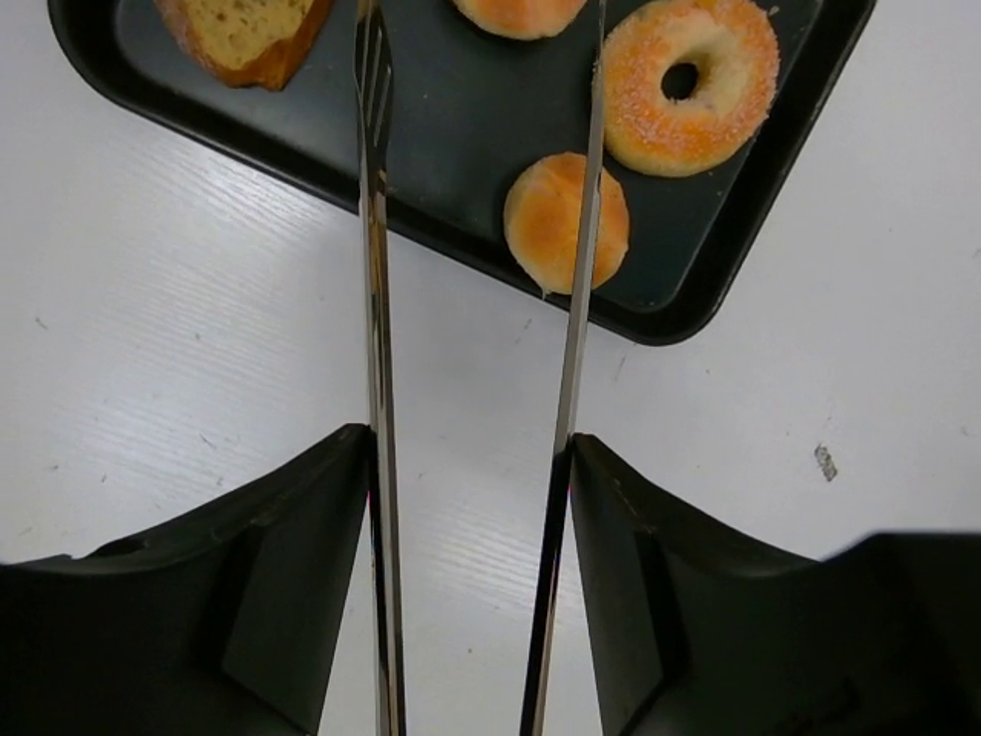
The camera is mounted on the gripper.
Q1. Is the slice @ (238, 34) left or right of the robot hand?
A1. Should be left.

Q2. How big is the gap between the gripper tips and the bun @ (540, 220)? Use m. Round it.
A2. The bun @ (540, 220) is 0.16 meters away.

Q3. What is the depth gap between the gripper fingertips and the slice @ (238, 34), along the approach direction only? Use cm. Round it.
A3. 19 centimeters more.

